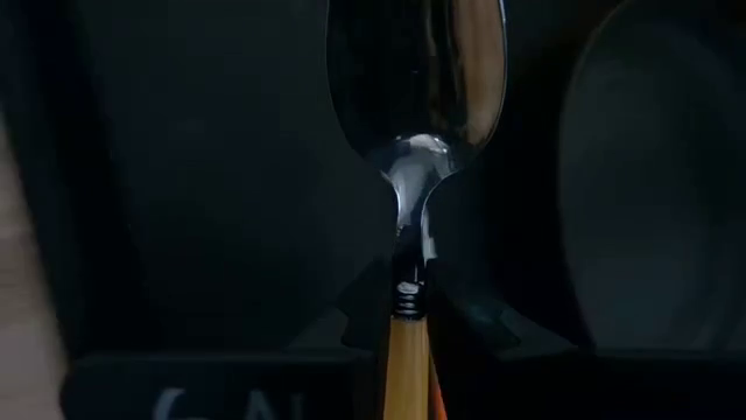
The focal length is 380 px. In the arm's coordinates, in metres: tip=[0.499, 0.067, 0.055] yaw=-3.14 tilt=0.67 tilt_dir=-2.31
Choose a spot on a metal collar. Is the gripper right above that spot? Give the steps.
Metal collar: at (407, 300)
Spot straight below the gripper: (340, 274)
Error right in the image ~ -0.007 m (measured in the arm's xy plane; from this camera angle, the point appears right of the landing spot)
Error up in the image ~ -0.005 m
Image right, in the arm's axes = (cos(yaw), sin(yaw)) = (cos(-3.14), sin(-3.14)) = (-1.000, -0.002)
Image up, in the arm's axes = (-sin(yaw), cos(yaw)) = (0.002, -1.000)
Move = error right * image right + error up * image up = -0.007 * (-1.000, -0.002) + (-0.005) * (0.002, -1.000) = (0.007, 0.005) m
Target = tip + move = (0.499, 0.067) + (0.007, 0.005) = (0.506, 0.072) m
Distance to move = sqrt(0.007**2 + 0.005**2) = 0.009 m
Lined up (within 0.02 m)? 0.009 < 0.02, so yes
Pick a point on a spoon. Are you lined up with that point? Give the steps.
Spoon: at (417, 70)
Spot straight below the gripper: (340, 274)
Error right in the image ~ -0.008 m (measured in the arm's xy plane; from this camera angle, the point appears right of the landing spot)
Error up in the image ~ 0.055 m
Image right, in the arm's axes = (cos(yaw), sin(yaw)) = (cos(-3.14), sin(-3.14)) = (-1.000, -0.002)
Image up, in the arm's axes = (-sin(yaw), cos(yaw)) = (0.002, -1.000)
Move = error right * image right + error up * image up = -0.008 * (-1.000, -0.002) + 0.055 * (0.002, -1.000) = (0.008, -0.055) m
Target = tip + move = (0.499, 0.067) + (0.008, -0.055) = (0.507, 0.012) m
Distance to move = sqrt(0.008**2 + (-0.055)**2) = 0.056 m
Lined up (within 0.02 m)? 0.056 >= 0.02, so no
